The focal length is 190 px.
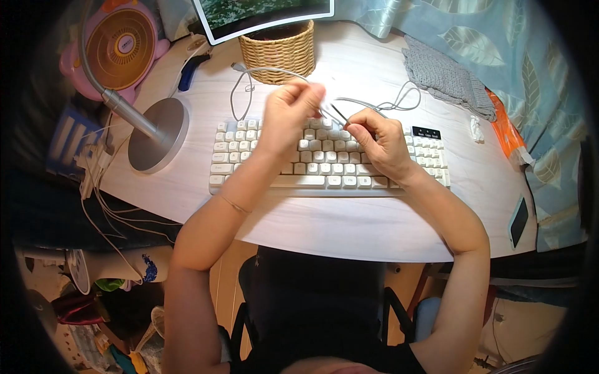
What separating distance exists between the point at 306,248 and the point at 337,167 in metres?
0.13

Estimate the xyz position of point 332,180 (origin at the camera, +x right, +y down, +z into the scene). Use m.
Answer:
(0.045, -0.006, 0.274)

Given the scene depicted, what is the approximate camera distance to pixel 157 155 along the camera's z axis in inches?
11.93

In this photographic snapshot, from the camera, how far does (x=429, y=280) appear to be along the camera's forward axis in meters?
0.92

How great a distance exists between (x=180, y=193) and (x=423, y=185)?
15.71 inches

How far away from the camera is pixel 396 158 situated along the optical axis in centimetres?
21.8

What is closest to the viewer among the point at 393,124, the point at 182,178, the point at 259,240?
the point at 393,124

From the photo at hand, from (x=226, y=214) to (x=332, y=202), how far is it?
154 mm

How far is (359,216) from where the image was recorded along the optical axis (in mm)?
283

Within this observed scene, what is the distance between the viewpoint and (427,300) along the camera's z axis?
0.33m

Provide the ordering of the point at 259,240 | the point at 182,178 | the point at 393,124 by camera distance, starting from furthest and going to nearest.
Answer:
1. the point at 182,178
2. the point at 259,240
3. the point at 393,124

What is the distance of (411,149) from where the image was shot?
284mm

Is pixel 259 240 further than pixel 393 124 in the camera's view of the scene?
Yes

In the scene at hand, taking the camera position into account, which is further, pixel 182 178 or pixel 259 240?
pixel 182 178

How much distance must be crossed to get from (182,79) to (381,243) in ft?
1.76

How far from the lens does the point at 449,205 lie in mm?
226

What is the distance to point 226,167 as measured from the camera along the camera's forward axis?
10.98 inches

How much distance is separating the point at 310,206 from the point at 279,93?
0.17m

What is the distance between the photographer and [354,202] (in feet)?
0.94

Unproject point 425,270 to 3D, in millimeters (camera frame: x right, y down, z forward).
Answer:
(835, 579, 994)

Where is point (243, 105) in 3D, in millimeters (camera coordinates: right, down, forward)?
(-110, -150, 332)

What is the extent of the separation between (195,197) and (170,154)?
10.4cm
